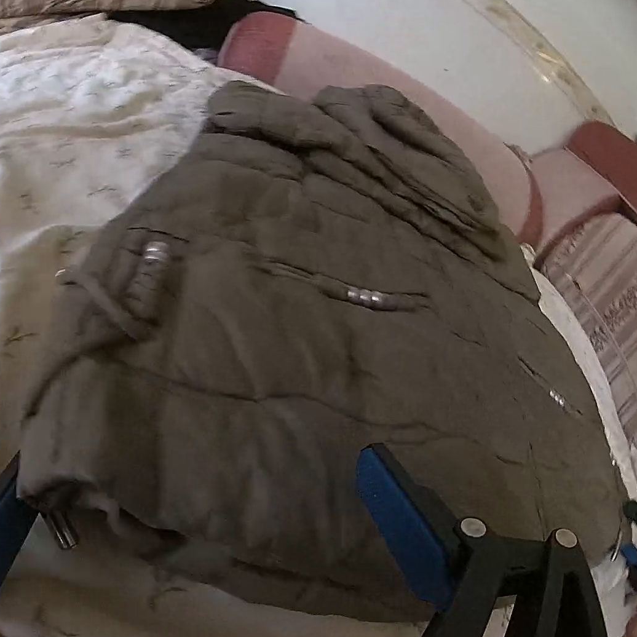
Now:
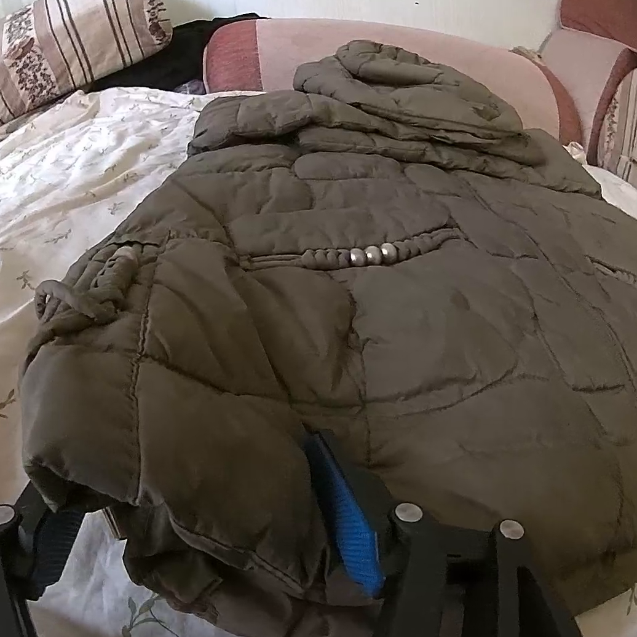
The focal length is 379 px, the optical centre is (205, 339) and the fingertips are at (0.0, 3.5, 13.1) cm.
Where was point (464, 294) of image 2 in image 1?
[434, 360]
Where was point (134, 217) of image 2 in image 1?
[163, 194]
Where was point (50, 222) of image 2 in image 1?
[54, 142]
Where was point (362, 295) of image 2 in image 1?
[357, 331]
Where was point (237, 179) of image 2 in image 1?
[262, 182]
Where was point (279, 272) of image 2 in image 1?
[293, 284]
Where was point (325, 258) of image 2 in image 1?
[332, 287]
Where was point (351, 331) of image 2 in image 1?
[350, 359]
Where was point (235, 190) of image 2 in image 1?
[259, 192]
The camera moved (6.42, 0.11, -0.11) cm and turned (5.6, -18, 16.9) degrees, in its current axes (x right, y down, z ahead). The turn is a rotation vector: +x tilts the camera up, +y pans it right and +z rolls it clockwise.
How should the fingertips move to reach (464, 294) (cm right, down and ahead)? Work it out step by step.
Same point in image 1: (434, 360)
Lens distortion: large, but it mostly cancels out here
Without the rotation = (434, 360) rotated by (-5.6, 18, -16.9) degrees = (643, 299)
Parallax in x = 643 - 464 = 179 px
Pixels from centre = 643 - 205 = 438 px
Depth = (focal length * move right - pixels from centre * move ahead) / parallax = (379 * 6.42 - 438 * (-0.11)) / 179 = (2433.18 - (-48.18)) / 179 = 2481.36 / 179 = 13.9 cm
Right of the camera: about 11.5 cm
Down from the camera: about -2.0 cm
From the fingertips = (right, down, depth) - fingertips = (11.5, -2.0, 13.9) - (0.0, 3.5, 13.1) = (11.5, -5.5, 0.8) cm
If I closed now, would that point be between the fingertips? no
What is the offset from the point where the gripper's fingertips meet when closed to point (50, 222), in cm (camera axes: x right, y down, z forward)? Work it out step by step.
Same point in image 1: (54, 142)
Lens distortion: too large to triangulate
Estimated depth: about 29.6 cm
Right of the camera: about -13.4 cm
Down from the camera: about -10.1 cm
From the fingertips = (right, down, depth) - fingertips = (-13.4, -10.1, 29.6) - (0.0, 3.5, 13.1) = (-13.4, -13.6, 16.5) cm
If I closed now, would that point be between the fingertips? no
